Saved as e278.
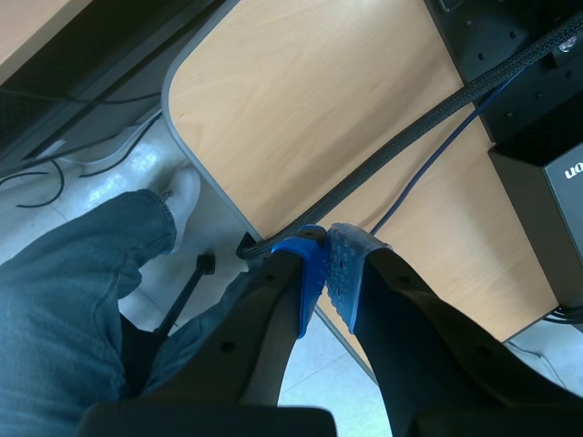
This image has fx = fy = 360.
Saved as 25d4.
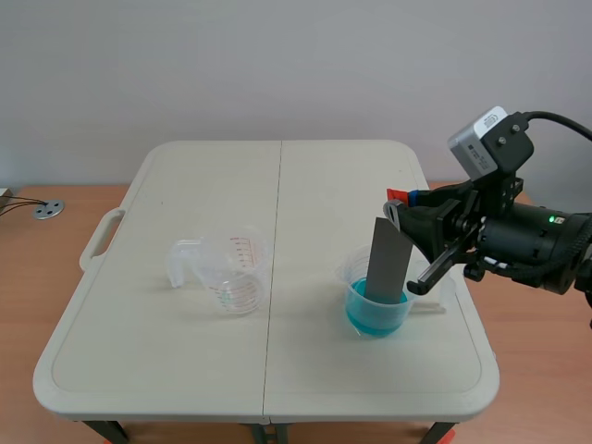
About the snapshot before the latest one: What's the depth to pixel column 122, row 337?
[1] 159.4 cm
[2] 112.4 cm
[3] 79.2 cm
3
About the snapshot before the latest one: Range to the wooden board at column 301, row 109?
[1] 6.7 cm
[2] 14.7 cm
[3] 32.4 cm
3
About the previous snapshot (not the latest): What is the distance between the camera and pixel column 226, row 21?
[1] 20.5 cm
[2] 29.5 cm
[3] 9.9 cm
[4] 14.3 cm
2
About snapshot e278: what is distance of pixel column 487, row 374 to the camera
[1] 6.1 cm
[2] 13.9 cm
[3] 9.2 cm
1
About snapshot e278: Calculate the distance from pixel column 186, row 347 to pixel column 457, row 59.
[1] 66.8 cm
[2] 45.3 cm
1
